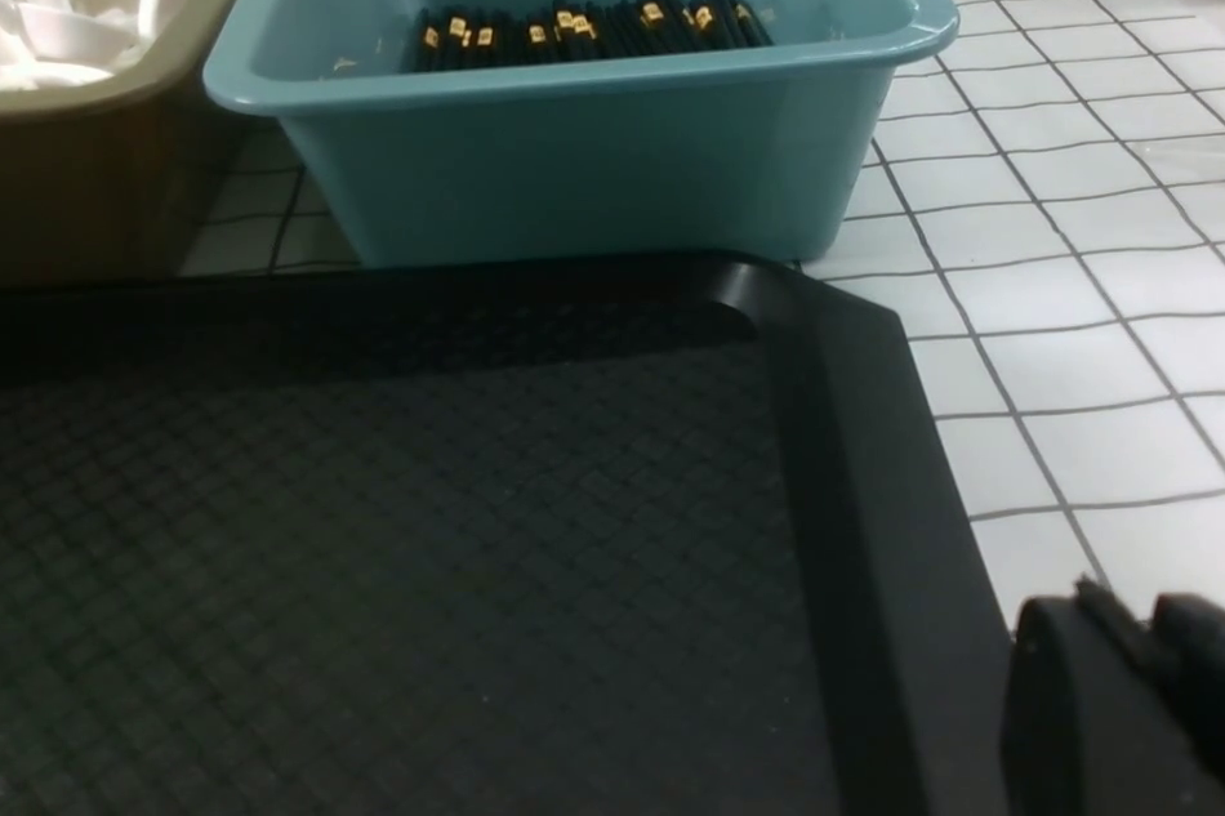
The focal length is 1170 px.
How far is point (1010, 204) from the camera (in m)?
0.47
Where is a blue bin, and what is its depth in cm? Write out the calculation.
Location: (609, 160)
Endpoints: (203, 78), (891, 78)
Span in the image = 891 - 203 = 688 px
Physical span: about 20.7 cm
Distance = focal length * physical span / span in the image = 1170 * 20.7 / 688 = 35.2 cm
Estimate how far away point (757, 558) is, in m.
0.32
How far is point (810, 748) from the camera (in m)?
0.28
